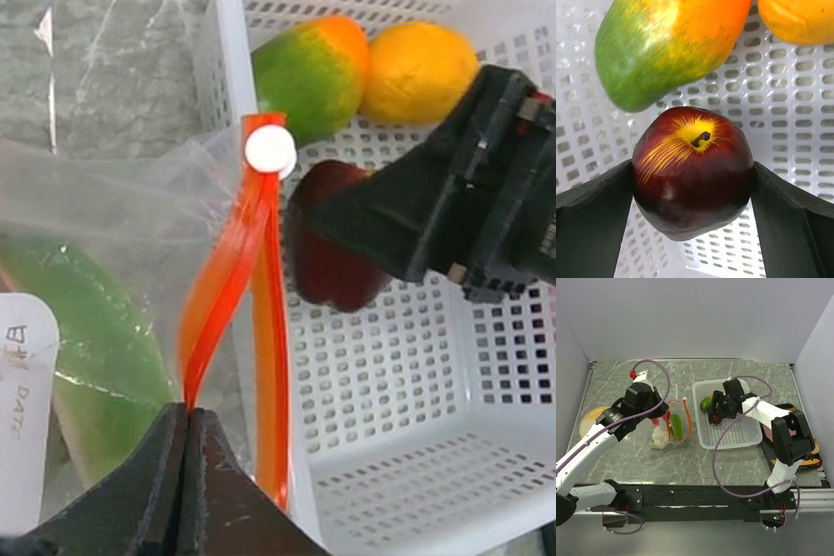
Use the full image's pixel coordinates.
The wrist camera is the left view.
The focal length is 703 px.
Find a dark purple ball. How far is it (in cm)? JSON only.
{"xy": [341, 238], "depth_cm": 35.9}
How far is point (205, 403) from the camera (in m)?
0.421
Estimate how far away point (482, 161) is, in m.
0.309
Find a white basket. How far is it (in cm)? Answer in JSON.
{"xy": [464, 446], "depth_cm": 48.2}
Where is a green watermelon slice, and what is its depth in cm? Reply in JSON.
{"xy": [91, 356], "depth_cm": 24.6}
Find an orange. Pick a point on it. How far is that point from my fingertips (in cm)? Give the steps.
Where the fingertips would meet: pixel (193, 424), depth ≈ 14.9 cm
Orange: pixel (421, 69), depth ≈ 43.2 cm
Forward = object depth - fingertip depth = 43.2 - 14.9 = 28.3 cm
Right of the fingertips ≈ 13.0 cm
Down from the fingertips ≈ -18.7 cm
Total distance = sqrt(forward^2 + right^2 + down^2) = sqrt(28.3^2 + 13.0^2 + (-18.7)^2) = 36.3 cm
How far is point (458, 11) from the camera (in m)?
0.460
